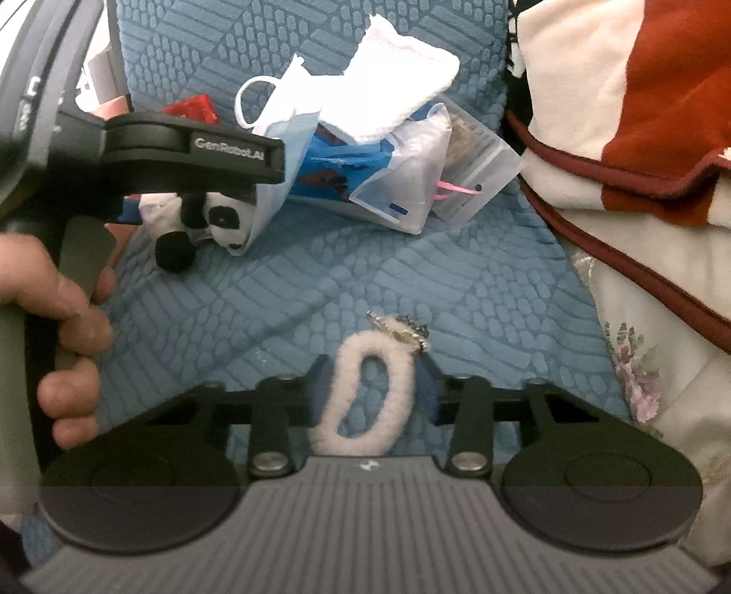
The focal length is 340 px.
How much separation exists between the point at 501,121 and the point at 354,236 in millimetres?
169

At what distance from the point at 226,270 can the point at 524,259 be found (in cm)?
20.9

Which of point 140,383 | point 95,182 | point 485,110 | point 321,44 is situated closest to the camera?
point 95,182

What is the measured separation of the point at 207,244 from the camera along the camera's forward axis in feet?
0.781

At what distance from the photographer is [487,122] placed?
255 mm

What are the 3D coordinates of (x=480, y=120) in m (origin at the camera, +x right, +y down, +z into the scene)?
(0.094, -0.140, 0.255)

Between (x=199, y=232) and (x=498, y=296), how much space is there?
0.212 meters

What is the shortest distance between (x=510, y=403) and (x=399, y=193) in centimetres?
16.7

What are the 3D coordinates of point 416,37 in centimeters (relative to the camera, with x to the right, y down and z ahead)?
(3.7, -20.1, 22.0)

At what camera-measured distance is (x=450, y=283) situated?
0.695 feet

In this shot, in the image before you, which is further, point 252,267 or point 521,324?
point 252,267

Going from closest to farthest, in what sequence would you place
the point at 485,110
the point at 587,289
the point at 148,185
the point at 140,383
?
the point at 148,185
the point at 140,383
the point at 587,289
the point at 485,110

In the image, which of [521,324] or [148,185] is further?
[521,324]

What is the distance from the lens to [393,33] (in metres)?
0.192

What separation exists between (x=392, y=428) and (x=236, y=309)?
121mm

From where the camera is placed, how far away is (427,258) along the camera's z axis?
22.5 cm

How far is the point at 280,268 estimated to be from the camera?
0.728ft

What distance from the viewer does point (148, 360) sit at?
173mm

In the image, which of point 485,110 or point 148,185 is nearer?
point 148,185

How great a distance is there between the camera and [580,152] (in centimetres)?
16.9

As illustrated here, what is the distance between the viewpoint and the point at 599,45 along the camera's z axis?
0.414 ft

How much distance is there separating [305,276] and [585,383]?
0.186 m

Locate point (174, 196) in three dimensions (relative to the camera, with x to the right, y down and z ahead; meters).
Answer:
(-0.139, -0.061, 0.202)
